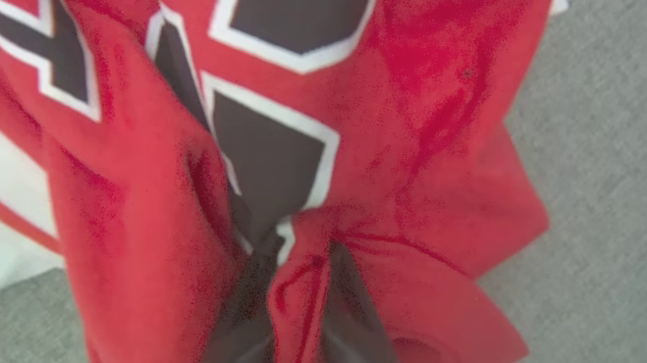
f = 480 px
Give the depth of the spot at 161,240 relative to the camera. No need to be exact. Use a full sentence. The picture puts the spot at 161,240 at a depth of 0.09 m.
Compute the norm of the vector from the spot at 447,143 to the spot at 161,240. No need to be exact. Use a full sentence. Between the spot at 447,143 and the spot at 161,240, the distance is 0.07 m.
Tell me the distance from the camera to the spot at 629,108. No need to be exact. Use a full sentence. The camera depth at the spot at 629,108 is 0.14 m.
Is the spot at 171,273 nearer the camera than the spot at 519,356 is? Write 1 for yes and 0 for no. 1
Distance of the spot at 544,296 from the lens? No need to be exact. Use a full sentence. The distance between the lens and the spot at 544,296 is 0.14 m.
depth from camera for the spot at 447,143
No need to be exact. Use a full sentence. From the viewpoint of this photo, the spot at 447,143 is 0.12 m away.
